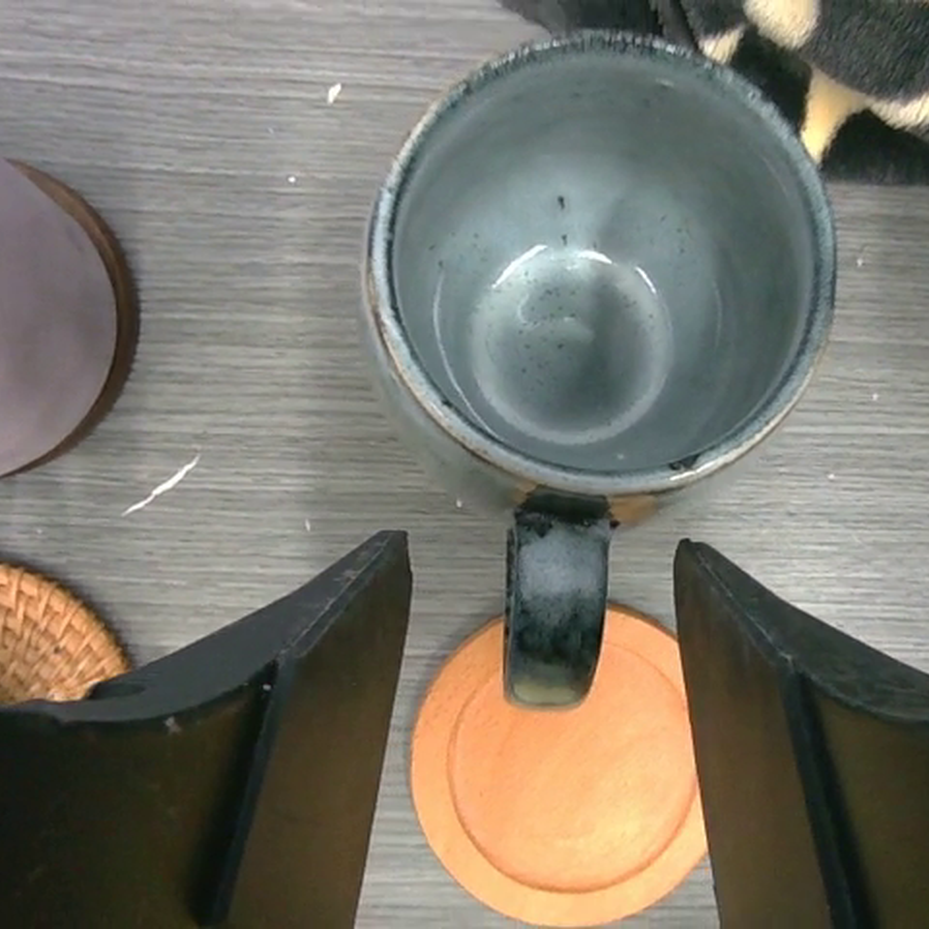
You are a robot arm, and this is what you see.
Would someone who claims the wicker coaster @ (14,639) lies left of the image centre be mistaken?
no
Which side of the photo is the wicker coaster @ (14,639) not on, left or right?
right
